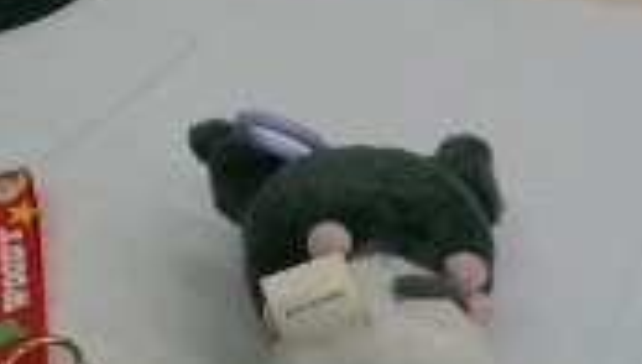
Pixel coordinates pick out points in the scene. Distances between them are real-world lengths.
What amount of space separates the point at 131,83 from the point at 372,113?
106 millimetres

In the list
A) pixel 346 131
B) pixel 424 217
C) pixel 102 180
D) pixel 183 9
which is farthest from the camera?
pixel 183 9

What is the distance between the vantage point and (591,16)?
39.1 centimetres

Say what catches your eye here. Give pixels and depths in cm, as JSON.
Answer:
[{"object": "plush", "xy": [369, 302], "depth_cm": 16.6}, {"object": "red strap", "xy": [12, 265], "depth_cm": 23.9}]

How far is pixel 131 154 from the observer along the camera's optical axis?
303 millimetres

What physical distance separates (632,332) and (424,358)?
9.9cm

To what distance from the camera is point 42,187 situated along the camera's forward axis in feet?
0.936

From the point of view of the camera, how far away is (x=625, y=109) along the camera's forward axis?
0.325 metres

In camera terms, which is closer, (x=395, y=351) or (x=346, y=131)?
(x=395, y=351)

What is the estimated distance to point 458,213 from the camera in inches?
8.02

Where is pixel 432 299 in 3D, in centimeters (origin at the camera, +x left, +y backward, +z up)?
(-2.2, -17.1, -2.4)

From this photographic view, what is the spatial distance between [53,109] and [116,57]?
0.162 ft

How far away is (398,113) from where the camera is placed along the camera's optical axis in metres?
0.326

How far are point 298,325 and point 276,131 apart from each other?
3.06 inches

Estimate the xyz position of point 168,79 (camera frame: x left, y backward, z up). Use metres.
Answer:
(0.067, -0.350, 0.045)

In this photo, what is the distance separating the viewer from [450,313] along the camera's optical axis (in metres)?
0.169

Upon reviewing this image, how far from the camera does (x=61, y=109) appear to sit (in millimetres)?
331

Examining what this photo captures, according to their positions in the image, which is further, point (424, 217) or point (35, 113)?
point (35, 113)
